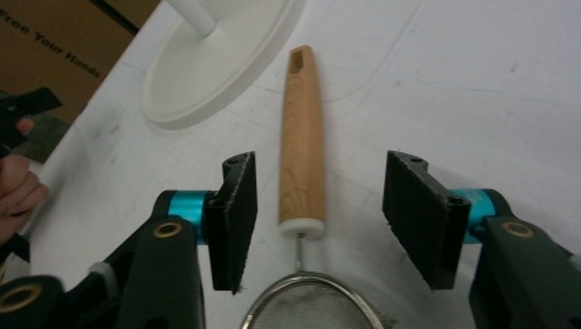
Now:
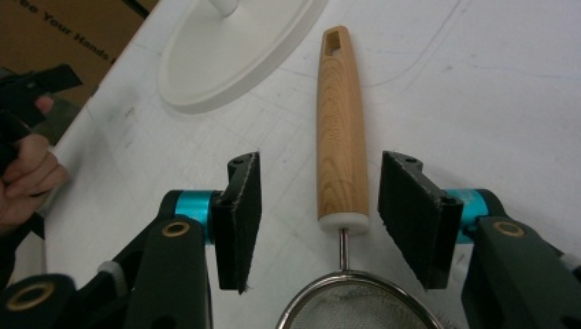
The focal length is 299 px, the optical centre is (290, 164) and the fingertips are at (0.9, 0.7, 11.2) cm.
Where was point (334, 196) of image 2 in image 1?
[291, 203]
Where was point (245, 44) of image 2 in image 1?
[222, 63]
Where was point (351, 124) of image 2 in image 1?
[309, 136]
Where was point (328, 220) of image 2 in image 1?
[286, 226]
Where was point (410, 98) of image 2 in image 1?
[364, 111]
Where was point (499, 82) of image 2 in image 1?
[439, 96]
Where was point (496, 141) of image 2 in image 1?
[436, 149]
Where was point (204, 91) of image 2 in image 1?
[185, 107]
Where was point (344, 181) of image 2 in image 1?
[300, 189]
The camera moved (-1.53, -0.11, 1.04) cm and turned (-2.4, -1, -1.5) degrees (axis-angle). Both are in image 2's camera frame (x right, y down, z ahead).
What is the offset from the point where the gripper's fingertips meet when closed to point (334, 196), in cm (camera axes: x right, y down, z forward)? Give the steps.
Same point in image 1: (291, 203)
Lens distortion: small
Corrected for the turn = (291, 203) rotated by (2.4, 1, 1.5) degrees = (295, 190)
Parallax in x = 295 - 334 = -39 px
Pixels from centre = 295 - 290 = 5 px
Depth = (focal length * move right - pixels from centre * move ahead) / parallax = (299 * (-1.53) - 5 * 1.04) / (-39) = (-457.47 - 5.2) / (-39) = -462.67 / (-39) = 11.9 cm
Right of the camera = (x - centre x) * depth / focal length = (334 - 290) * 11.9 / 299 = 1.8 cm
Down from the camera = (y - centre y) * depth / focal length = (196 - 164) * 11.9 / 299 = 1.3 cm
Offset = (right, down, depth) - fingertips = (1.8, 1.3, 11.9) - (0.9, 0.7, 11.2) = (0.9, 0.6, 0.7) cm
Between the fingers? yes
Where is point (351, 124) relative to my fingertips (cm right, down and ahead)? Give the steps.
Same point in image 1: (309, 136)
Lens distortion: small
Corrected for the turn = (309, 136) rotated by (2.4, 1, 1.5) degrees = (315, 124)
Parallax in x = 315 - 351 = -36 px
Pixels from centre = 315 - 290 = 25 px
Depth = (focal length * move right - pixels from centre * move ahead) / parallax = (299 * (-1.53) - 25 * 1.04) / (-36) = (-457.47 - 26) / (-36) = -483.47 / (-36) = 13.4 cm
Right of the camera = (x - centre x) * depth / focal length = (351 - 290) * 13.4 / 299 = 2.7 cm
Down from the camera = (y - centre y) * depth / focal length = (124 - 164) * 13.4 / 299 = -1.8 cm
Offset = (right, down, depth) - fingertips = (2.7, -1.8, 13.4) - (0.9, 0.7, 11.2) = (1.8, -2.5, 2.2) cm
Between the fingers? no
